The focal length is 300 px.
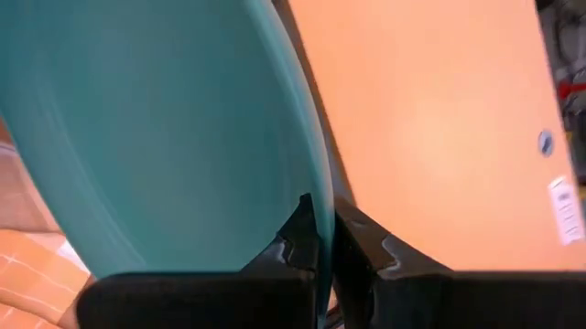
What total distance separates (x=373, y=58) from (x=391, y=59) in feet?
0.149

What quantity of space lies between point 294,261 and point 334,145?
46.3 centimetres

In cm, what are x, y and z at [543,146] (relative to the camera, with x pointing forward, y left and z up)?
(79.6, -67.7, 5.0)

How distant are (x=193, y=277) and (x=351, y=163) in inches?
19.80

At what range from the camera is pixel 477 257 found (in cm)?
66.6

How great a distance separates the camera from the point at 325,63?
1.663ft

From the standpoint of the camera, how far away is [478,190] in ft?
2.209

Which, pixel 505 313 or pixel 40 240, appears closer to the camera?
pixel 505 313

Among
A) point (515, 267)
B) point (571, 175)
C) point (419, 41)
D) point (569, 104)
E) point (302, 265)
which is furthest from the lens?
point (569, 104)

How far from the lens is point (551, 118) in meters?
0.817

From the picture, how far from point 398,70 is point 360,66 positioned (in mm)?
92

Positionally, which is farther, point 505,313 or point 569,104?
point 569,104

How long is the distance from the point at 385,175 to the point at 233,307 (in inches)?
21.74

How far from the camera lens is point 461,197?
0.647 meters

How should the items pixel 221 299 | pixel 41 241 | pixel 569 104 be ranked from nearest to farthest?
pixel 221 299, pixel 41 241, pixel 569 104

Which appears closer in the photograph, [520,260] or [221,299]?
[221,299]

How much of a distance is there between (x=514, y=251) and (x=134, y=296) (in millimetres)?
917

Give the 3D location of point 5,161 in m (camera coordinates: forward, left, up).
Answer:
(0.325, 0.319, 0.004)

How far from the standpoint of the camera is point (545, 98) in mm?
803

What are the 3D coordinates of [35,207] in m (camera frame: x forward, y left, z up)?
(0.334, 0.294, -0.049)

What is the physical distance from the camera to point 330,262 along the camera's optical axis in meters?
0.085

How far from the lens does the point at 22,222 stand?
0.329m

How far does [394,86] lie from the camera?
571 millimetres
